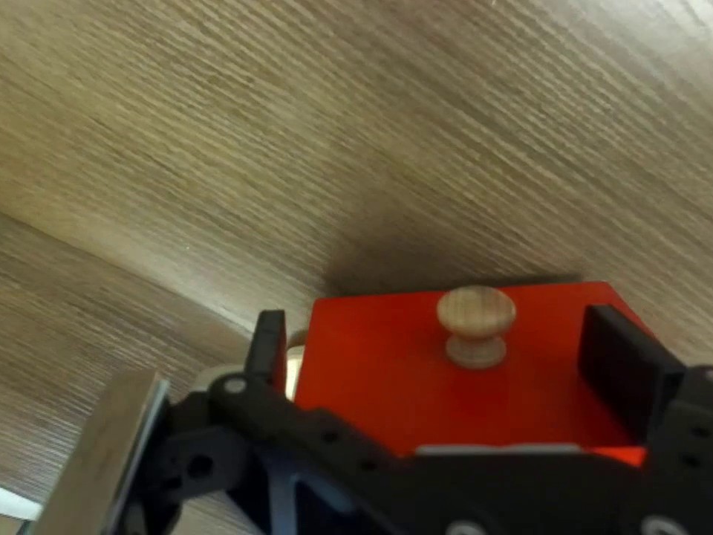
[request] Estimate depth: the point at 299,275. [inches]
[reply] I'd estimate 9.2 in.
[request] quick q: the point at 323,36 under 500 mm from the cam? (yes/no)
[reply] Yes
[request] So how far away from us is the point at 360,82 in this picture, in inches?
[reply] Approximately 7.8 in.
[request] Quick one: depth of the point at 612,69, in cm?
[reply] It's about 19.2 cm away.
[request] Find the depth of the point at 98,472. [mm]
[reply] Maybe 87 mm.
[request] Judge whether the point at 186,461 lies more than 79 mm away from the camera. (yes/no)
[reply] Yes
